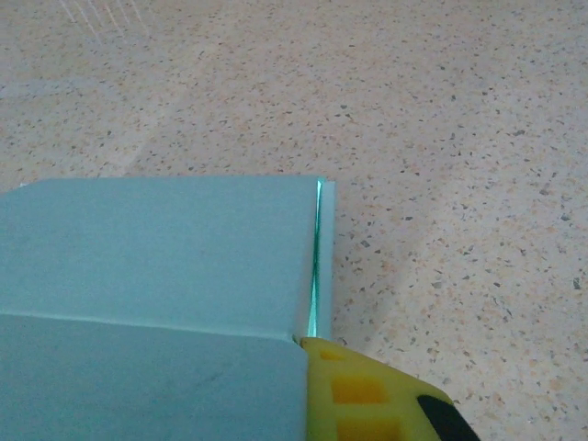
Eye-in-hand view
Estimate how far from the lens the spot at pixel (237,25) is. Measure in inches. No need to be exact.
12
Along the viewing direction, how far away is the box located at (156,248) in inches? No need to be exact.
5
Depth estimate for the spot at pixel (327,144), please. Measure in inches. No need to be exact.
9
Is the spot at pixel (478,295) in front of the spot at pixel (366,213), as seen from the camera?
Yes
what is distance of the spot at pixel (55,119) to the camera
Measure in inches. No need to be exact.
11
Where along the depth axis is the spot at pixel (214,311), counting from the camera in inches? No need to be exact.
4
